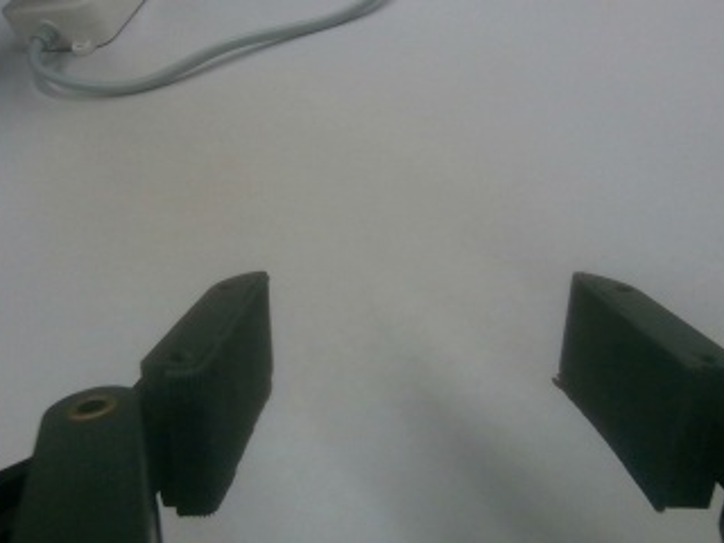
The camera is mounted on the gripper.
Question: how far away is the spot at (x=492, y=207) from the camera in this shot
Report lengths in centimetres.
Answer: 20.9 cm

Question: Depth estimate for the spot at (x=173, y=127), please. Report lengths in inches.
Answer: 10.8 in

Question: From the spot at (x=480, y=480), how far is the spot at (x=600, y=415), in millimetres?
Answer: 71 mm

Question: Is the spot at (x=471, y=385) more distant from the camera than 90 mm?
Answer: yes

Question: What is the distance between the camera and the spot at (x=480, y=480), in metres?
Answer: 0.148 m

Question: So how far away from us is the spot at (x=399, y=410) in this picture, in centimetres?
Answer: 16.5 cm

